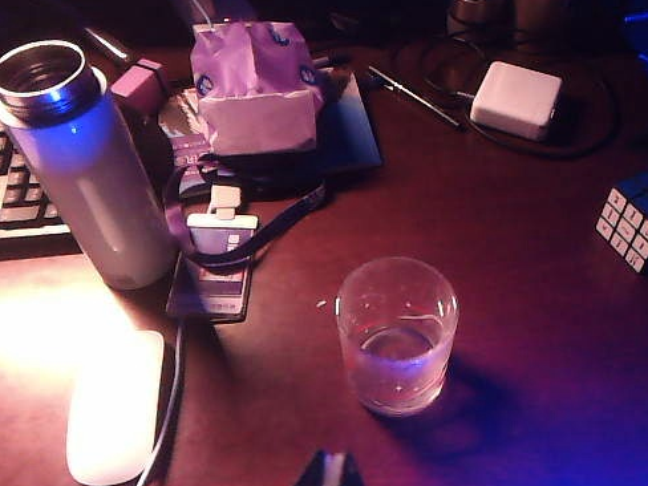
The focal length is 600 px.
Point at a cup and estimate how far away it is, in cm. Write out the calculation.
Location: (396, 302)
Opposite edges: (396, 256), (396, 416)
Size in the image = 416 − 256 = 160 px
True size ≈ 11.5 cm
Distance = focal length × true size ÷ size in the image = 600 × 11.5 ÷ 160 = 43.1 cm
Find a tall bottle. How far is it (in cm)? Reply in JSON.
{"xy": [63, 120], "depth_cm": 36.4}
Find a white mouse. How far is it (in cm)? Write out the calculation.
Location: (116, 392)
Opposite edges: (106, 485), (120, 340)
Size in the image = √((120 − 106)² + (485 − 340)²) = 146 px
True size ≈ 10.3 cm
Distance = focal length × true size ÷ size in the image = 600 × 10.3 ÷ 146 = 42.3 cm
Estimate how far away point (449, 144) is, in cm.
61.4
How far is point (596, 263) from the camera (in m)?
0.521
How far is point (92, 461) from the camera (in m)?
0.402
